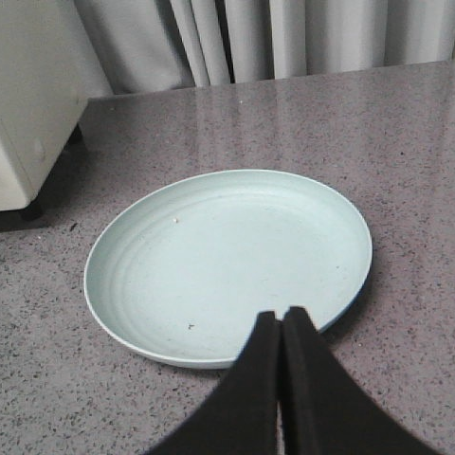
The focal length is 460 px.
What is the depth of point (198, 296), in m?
0.323
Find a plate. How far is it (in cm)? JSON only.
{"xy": [218, 248], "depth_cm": 36.2}
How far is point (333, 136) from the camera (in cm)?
51.0
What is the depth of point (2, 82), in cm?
35.2
